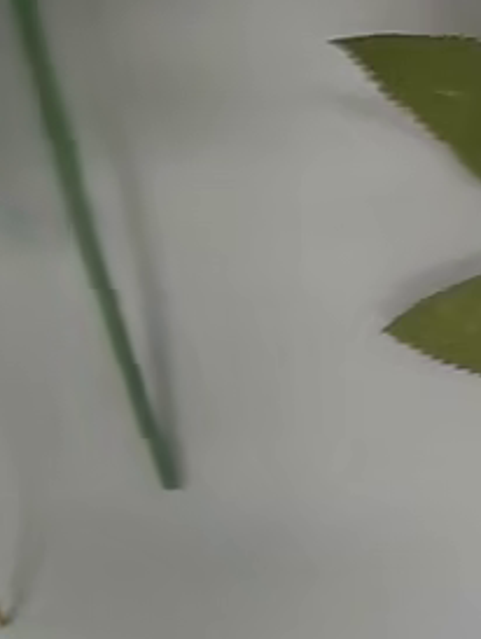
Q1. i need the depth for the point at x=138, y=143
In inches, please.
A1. 9.8

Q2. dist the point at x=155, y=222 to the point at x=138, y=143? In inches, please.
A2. 0.9

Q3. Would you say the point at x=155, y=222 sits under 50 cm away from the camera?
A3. Yep

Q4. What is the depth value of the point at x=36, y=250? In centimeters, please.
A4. 27.7

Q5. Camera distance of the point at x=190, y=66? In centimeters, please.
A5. 23.4

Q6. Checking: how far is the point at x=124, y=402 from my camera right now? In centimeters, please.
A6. 28.4

